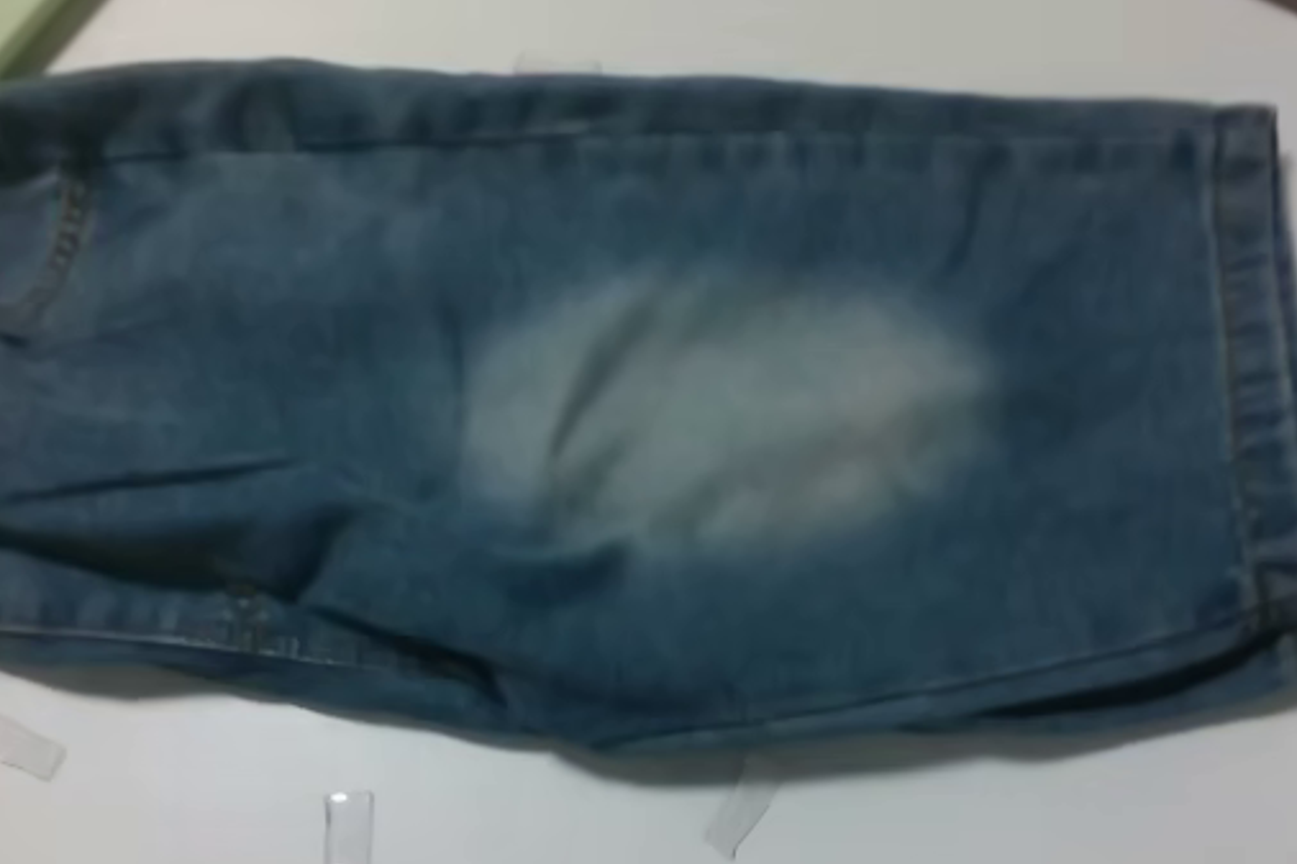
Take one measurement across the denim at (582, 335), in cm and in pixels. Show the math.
Actual size ≈ 21.4 cm
Edge pixels: (567, 741), (593, 77)
Apparent size = sqrt((593 - 567)^2 + (741 - 77)^2) = 665 px
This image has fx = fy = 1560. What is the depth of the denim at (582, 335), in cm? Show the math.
Distance = focal length * actual size / apparent size = 1560 * 21.4 / 665 = 50.2 cm
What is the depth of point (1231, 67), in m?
0.529
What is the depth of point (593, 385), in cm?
47.4
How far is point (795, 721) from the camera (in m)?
0.447
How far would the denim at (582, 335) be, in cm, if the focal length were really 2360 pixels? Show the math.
Distance = focal length * actual size / apparent size = 2360 * 21.4 / 665 = 75.9 cm
